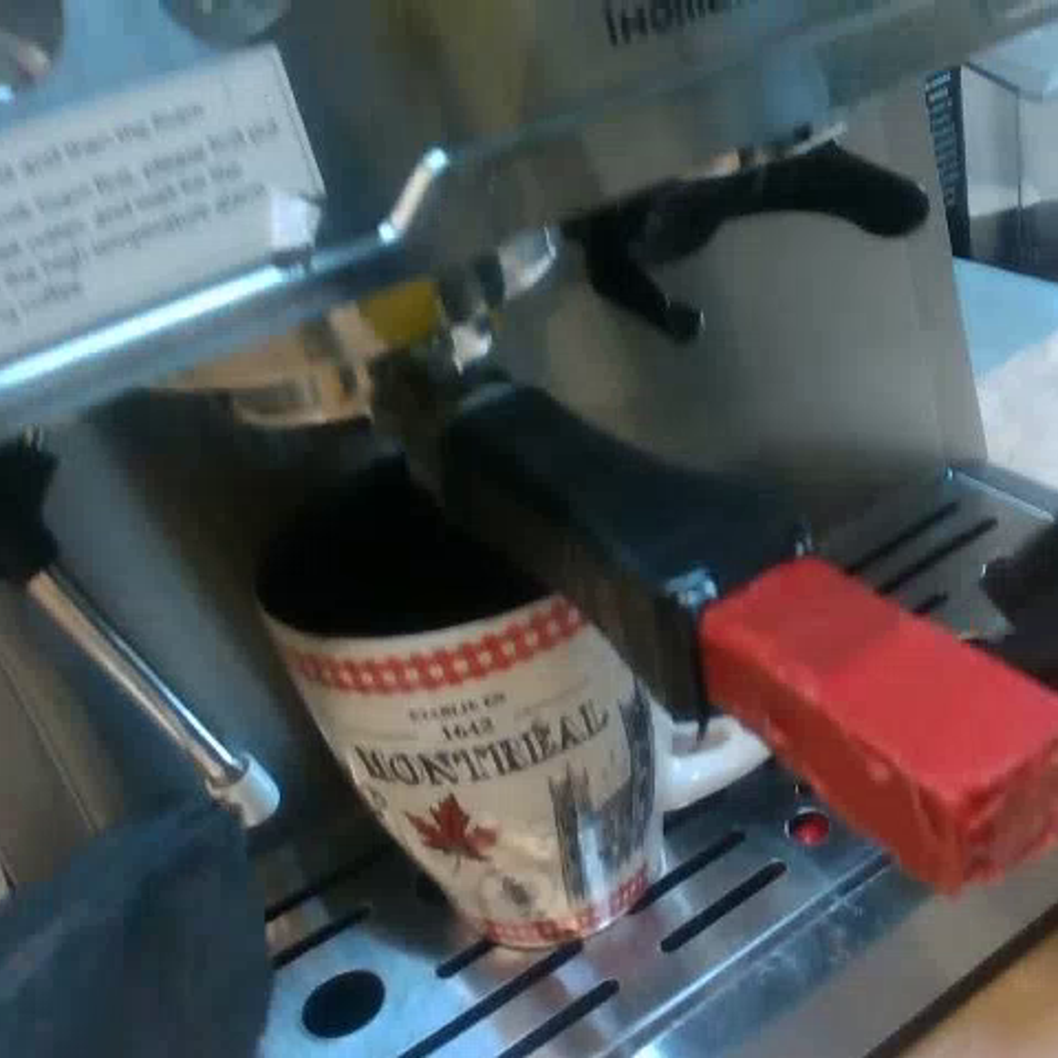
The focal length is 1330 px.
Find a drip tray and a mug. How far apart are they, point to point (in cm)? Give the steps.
Drip tray: pixel (779, 937), depth ≈ 30.0 cm
Mug: pixel (490, 726), depth ≈ 25.5 cm
Difference across the image ≈ 7.8 cm
Depth difference = 30.0 - 25.5 = 4.5 cm
Distance = sqrt(difference across the image^2 + depth difference^2) = sqrt(7.8^2 + 4.5^2) = 9.0 cm
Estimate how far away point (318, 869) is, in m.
0.34
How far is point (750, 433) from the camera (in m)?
0.39
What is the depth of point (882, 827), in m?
0.15
